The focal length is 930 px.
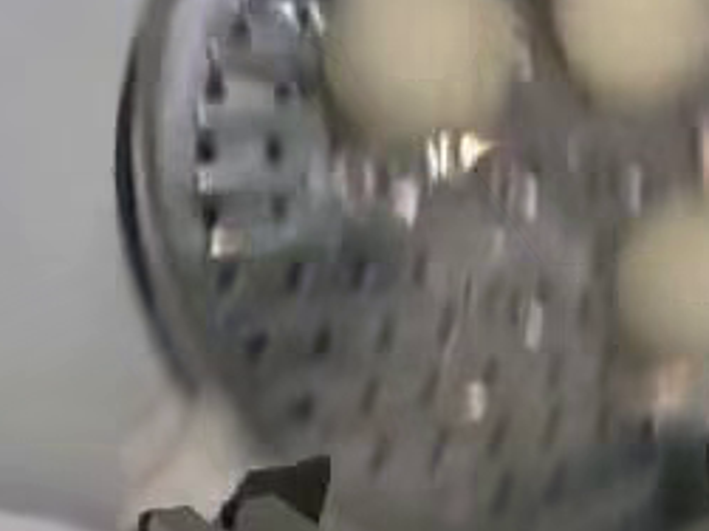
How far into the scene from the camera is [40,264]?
0.469m

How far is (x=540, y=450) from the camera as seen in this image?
1.209 ft

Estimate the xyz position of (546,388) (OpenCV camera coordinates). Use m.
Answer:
(0.078, 0.050, 0.370)

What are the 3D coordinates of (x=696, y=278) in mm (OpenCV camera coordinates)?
(132, 5, 346)

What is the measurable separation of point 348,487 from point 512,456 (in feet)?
0.219

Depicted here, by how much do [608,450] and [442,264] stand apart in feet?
0.344

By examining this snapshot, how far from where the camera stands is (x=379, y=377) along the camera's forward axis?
0.355 meters

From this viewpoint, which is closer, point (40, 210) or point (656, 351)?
point (656, 351)

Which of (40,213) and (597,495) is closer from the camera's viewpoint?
(597,495)

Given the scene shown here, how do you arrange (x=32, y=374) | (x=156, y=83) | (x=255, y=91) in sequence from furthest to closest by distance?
(x=32, y=374)
(x=255, y=91)
(x=156, y=83)

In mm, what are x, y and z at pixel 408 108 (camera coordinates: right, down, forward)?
(20, -54, 323)

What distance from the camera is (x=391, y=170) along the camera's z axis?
359 millimetres

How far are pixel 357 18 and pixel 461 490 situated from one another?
181mm

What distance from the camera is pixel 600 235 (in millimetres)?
376

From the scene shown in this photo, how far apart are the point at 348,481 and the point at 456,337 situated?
0.068 meters

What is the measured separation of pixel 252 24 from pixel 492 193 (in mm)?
111

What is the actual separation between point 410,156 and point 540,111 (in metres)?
0.060

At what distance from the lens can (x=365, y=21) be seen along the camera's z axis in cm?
32.3

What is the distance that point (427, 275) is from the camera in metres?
0.361

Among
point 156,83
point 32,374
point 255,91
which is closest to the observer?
point 156,83

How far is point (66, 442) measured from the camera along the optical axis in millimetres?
467

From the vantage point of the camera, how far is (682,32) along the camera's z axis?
34.2 centimetres

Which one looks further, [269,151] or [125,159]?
[269,151]
